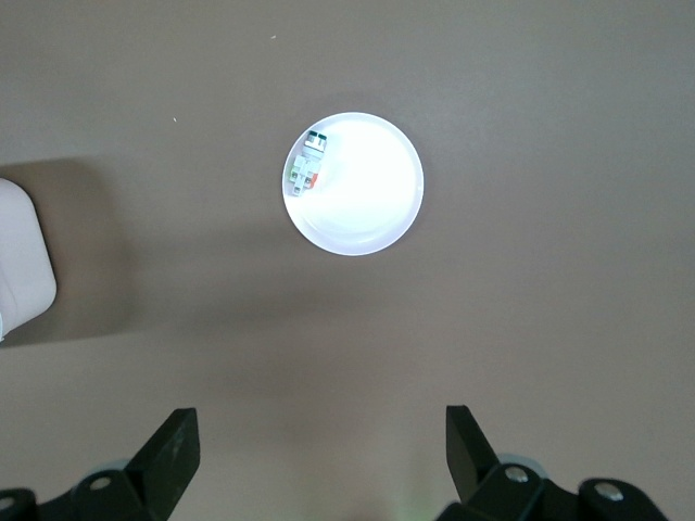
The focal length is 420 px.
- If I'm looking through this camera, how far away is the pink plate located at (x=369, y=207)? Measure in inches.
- It's 22.4 inches away.
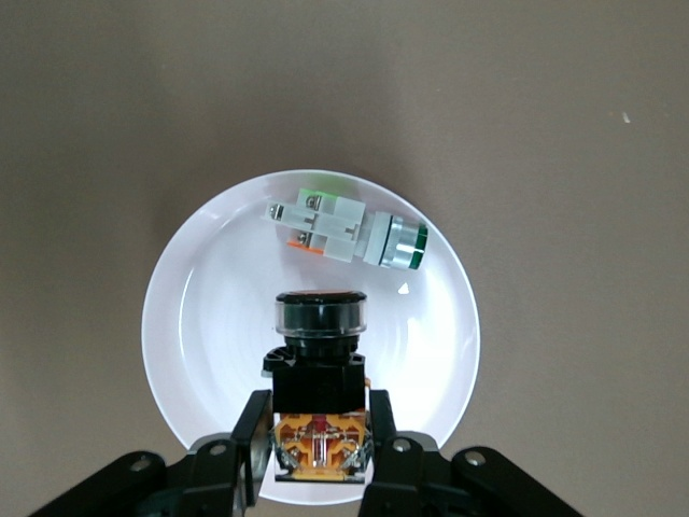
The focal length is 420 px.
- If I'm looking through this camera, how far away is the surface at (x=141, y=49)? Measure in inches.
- It's 9.4 inches away.
